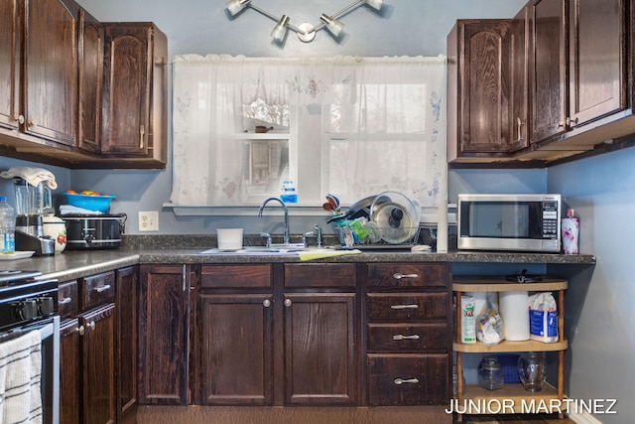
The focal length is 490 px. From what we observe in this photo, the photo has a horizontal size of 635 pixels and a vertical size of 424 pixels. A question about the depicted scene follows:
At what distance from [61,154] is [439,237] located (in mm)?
1936

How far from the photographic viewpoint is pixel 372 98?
277 centimetres

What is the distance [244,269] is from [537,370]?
1.62 meters

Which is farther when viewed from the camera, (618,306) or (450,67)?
(450,67)

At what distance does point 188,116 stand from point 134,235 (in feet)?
2.46

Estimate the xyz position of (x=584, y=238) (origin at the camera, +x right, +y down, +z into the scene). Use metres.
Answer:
(1.28, 0.13, 2.34)

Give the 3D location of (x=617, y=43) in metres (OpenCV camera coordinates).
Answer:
(0.97, -0.55, 1.58)

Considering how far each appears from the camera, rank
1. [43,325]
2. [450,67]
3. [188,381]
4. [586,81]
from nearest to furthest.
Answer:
1. [43,325]
2. [586,81]
3. [188,381]
4. [450,67]

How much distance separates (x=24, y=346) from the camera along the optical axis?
1265 mm

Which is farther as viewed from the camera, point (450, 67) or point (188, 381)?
point (450, 67)

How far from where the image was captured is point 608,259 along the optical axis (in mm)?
2135

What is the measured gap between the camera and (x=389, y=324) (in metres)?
2.22

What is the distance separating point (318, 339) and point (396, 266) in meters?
0.48

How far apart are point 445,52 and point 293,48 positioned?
88 cm

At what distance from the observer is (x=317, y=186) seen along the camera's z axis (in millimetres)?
2793

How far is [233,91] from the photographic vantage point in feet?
9.10

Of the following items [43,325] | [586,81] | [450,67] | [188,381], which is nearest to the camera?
[43,325]

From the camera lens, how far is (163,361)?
2217 millimetres

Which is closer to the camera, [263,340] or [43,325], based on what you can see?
[43,325]

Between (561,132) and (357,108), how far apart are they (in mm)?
1120

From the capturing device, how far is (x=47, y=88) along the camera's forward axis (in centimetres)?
202

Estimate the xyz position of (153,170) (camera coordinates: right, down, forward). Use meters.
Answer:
(-0.95, -0.24, 2.82)

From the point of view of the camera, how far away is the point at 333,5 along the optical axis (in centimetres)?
283
